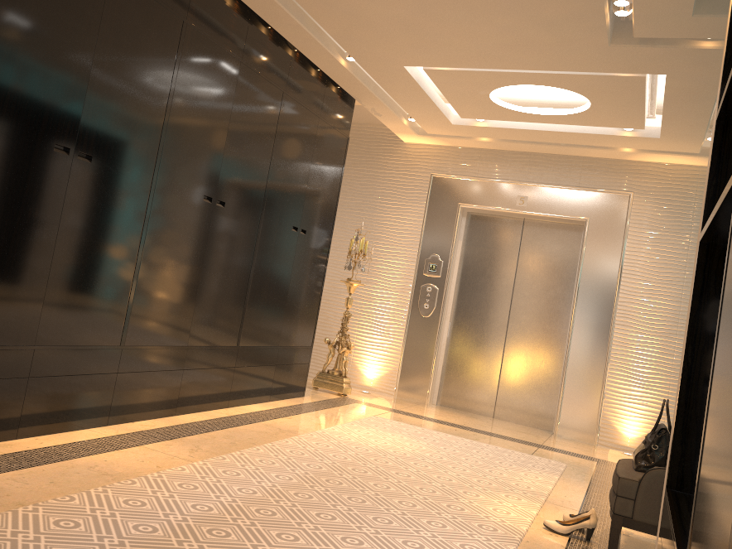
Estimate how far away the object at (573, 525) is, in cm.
350.2
